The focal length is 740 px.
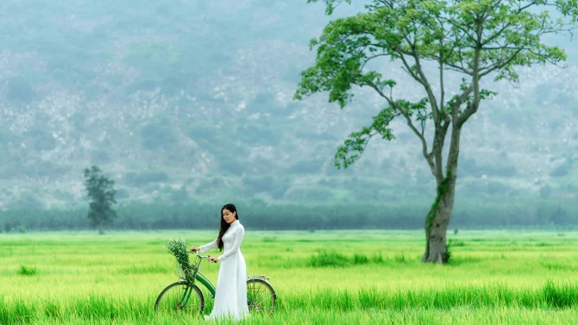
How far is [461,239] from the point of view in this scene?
76.5 m

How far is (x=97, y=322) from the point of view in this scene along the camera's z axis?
485 inches

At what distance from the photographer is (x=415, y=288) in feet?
57.2

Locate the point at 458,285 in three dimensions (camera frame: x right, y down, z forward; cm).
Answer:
(409, 297, 1798)

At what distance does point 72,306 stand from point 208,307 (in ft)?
8.93

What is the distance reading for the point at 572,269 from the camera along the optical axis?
2647 cm

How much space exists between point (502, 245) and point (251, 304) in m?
43.0

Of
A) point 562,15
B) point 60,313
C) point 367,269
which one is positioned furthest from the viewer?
point 562,15

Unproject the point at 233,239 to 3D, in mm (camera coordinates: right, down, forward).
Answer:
(-931, 1284, 12400)

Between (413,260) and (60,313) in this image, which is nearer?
(60,313)

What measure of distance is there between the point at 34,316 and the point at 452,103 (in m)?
22.2

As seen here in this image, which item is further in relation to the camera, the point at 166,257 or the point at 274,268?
the point at 166,257

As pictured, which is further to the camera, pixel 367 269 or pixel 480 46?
pixel 480 46

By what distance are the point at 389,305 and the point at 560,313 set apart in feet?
11.3

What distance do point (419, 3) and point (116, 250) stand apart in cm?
2522

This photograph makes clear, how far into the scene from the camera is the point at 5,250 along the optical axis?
41.8 meters

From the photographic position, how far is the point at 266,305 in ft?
44.2

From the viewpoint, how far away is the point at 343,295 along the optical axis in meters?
15.9

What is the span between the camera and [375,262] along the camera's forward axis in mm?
30484

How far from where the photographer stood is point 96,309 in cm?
1428

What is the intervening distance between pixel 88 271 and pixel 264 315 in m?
14.6

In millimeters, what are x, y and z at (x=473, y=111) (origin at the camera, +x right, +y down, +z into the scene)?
(7654, -2117, 30834)

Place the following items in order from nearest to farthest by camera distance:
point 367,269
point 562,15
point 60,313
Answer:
point 60,313 → point 367,269 → point 562,15
